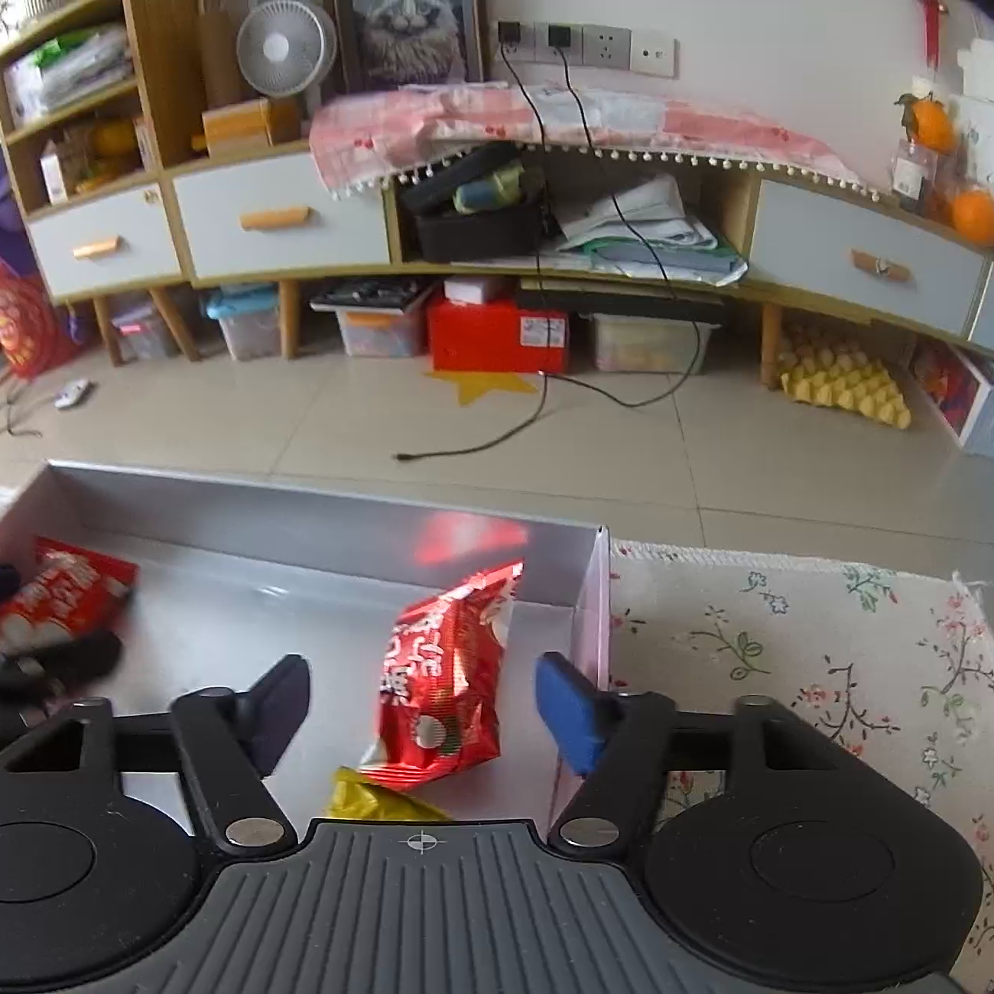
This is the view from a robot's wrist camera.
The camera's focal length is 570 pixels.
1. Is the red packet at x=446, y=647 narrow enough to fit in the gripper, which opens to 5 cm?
yes
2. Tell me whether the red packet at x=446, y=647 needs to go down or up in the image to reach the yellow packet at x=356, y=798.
down
